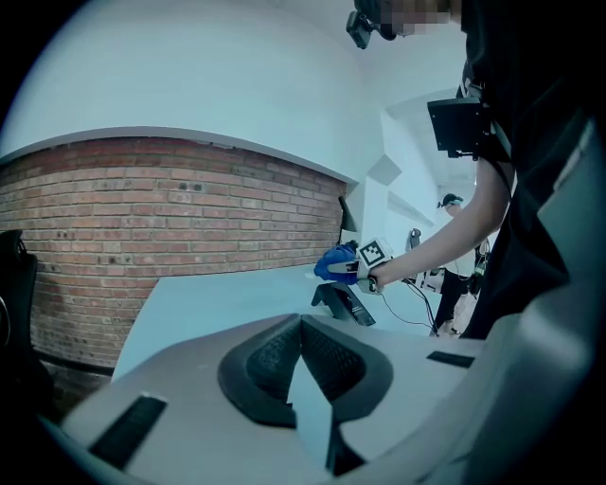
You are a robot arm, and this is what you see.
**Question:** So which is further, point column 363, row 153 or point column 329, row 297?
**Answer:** point column 363, row 153

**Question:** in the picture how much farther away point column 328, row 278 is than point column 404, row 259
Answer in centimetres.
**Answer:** around 14.2cm

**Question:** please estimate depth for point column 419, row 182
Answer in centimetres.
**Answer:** around 215.0cm

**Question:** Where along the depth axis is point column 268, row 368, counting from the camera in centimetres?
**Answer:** around 6.5cm

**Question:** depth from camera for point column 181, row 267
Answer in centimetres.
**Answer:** around 58.6cm

